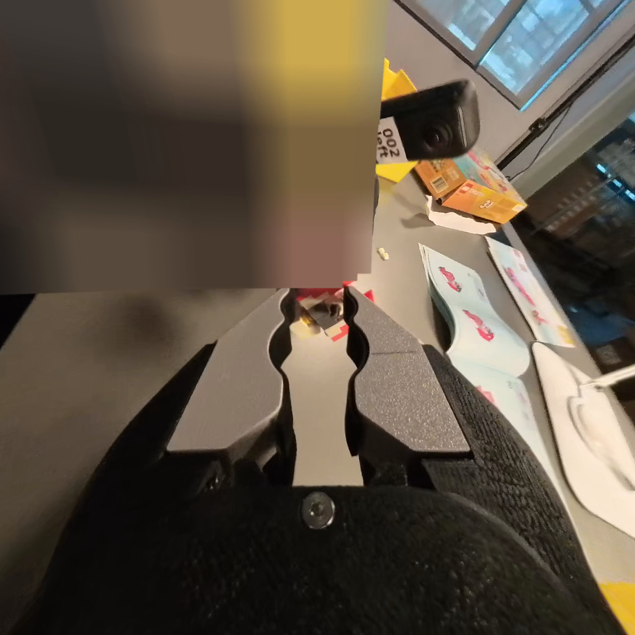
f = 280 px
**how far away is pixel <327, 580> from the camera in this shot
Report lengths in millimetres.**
Approx. 43 millimetres.

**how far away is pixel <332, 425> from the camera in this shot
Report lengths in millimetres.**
Approx. 215 millimetres.

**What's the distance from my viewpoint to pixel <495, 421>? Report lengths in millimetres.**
Approx. 70 millimetres.

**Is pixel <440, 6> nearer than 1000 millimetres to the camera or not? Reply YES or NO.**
NO.

